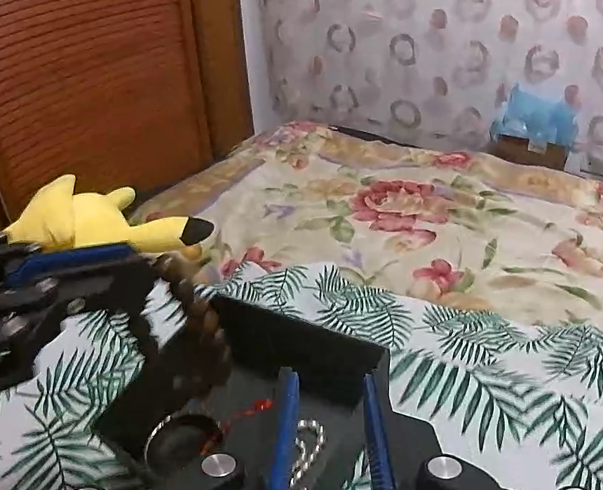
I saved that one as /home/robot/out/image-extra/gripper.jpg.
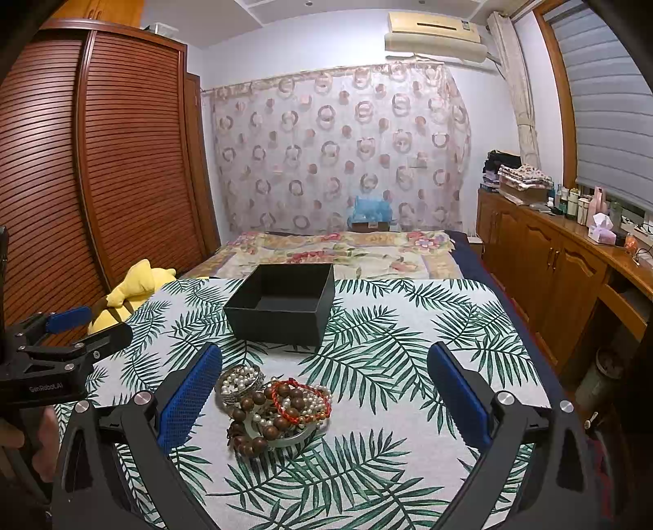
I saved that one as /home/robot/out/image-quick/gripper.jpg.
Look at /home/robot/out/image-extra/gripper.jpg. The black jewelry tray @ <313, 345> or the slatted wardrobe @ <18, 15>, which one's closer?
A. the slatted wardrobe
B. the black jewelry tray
B
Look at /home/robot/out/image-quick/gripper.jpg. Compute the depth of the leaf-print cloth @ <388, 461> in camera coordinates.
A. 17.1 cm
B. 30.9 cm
A
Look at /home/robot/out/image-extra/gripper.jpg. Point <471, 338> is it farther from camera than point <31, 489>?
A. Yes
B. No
A
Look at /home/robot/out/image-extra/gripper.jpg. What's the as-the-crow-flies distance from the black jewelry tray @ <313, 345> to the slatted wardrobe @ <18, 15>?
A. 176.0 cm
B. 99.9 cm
B
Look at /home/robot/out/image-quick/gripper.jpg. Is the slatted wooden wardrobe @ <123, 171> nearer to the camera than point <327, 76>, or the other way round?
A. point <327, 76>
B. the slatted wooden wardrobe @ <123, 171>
B
